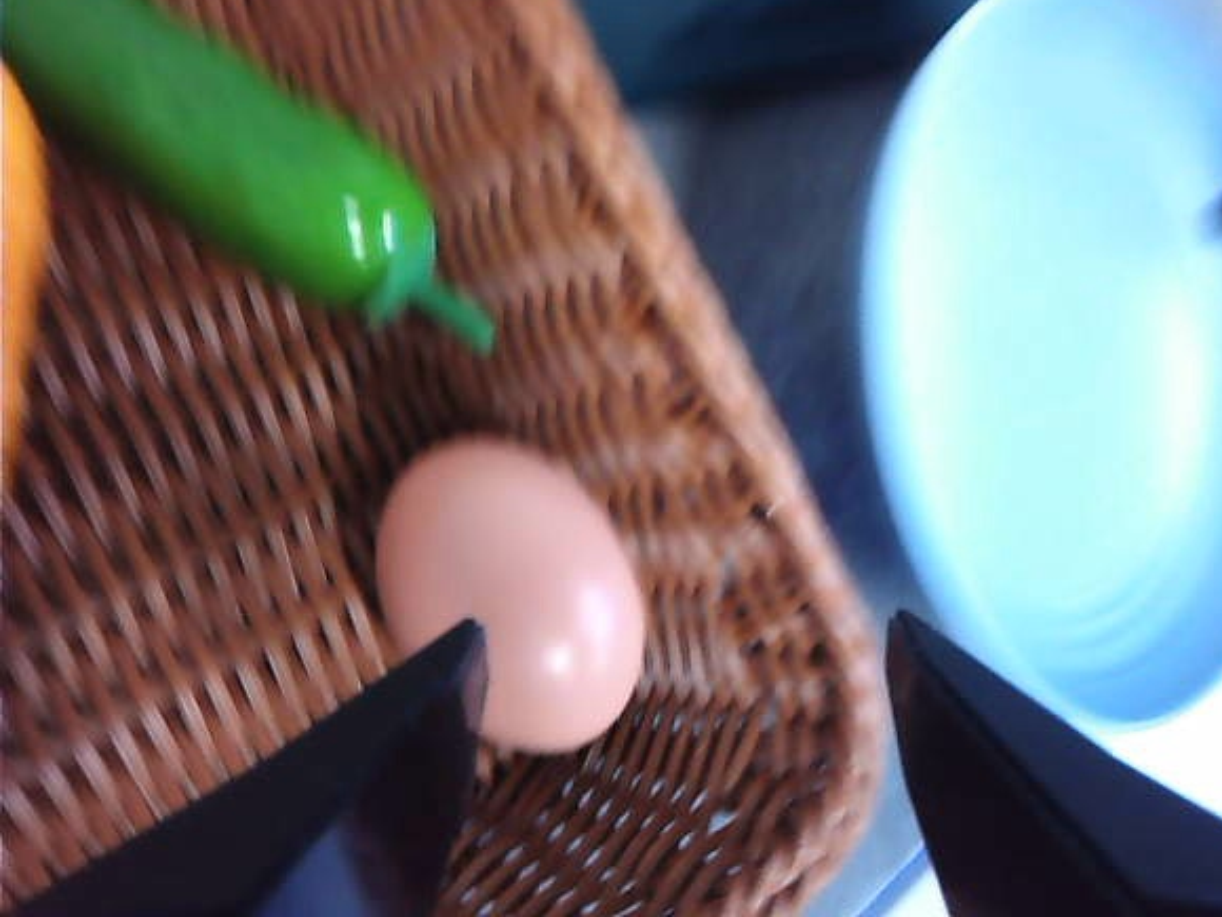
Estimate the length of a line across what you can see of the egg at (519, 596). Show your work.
Real span ≈ 5.7 cm
Opposite edges: (401, 478), (624, 702)
Span in the image = sqrt((624 - 401)^2 + (702 - 478)^2) = 316 px
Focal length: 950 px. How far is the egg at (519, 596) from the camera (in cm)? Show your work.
Distance = focal length * real span / span in the image = 950 * 5.7 / 316 = 17.1 cm
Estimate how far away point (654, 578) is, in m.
0.20
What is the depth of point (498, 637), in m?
0.16
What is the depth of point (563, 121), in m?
0.17
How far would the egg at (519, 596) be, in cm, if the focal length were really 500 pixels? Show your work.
Distance = focal length * real span / span in the image = 500 * 5.7 / 316 = 9.0 cm
